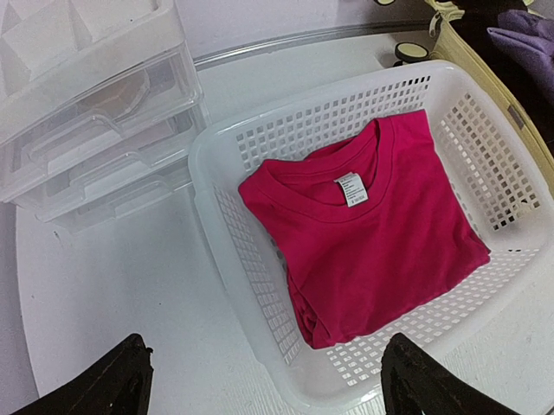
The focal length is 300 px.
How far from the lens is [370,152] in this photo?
1.060 feet

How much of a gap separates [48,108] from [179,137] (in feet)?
0.477

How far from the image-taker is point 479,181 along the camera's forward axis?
0.300 metres

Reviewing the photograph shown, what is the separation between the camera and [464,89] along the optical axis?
0.948 ft

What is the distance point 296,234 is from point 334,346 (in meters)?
0.116

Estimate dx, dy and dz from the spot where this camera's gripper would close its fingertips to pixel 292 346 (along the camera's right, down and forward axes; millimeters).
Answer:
(20, 68, 136)

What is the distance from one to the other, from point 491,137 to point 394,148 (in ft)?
0.405

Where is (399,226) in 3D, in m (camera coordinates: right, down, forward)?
(0.142, 0.026, 0.304)

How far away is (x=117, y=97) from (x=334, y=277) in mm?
251

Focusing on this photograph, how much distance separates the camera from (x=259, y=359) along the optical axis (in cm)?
19.5

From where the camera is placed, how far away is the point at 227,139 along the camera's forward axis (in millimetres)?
268

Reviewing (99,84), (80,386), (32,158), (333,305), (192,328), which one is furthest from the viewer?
(192,328)

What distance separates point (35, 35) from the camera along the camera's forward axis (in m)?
0.149

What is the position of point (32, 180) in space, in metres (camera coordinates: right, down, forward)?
(-0.221, -0.021, 0.214)

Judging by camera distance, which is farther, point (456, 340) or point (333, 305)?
point (333, 305)

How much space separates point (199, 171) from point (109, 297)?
7.99 inches

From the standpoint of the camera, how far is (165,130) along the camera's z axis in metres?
0.271

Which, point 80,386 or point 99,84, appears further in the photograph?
point 99,84

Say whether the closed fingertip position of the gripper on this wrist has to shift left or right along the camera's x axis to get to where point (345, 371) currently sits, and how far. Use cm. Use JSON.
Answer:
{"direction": "right", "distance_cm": 6.4}

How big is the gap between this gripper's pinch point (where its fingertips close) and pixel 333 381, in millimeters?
145

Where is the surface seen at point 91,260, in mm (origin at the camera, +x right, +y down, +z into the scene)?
(-227, 74, 326)

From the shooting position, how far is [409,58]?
367mm

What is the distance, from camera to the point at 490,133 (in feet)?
0.895

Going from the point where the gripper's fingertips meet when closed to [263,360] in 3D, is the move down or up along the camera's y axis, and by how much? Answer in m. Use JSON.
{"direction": "down", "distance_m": 0.062}

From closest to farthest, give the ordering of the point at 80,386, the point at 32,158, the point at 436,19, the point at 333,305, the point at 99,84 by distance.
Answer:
the point at 80,386 < the point at 99,84 < the point at 32,158 < the point at 333,305 < the point at 436,19

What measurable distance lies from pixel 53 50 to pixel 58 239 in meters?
0.269
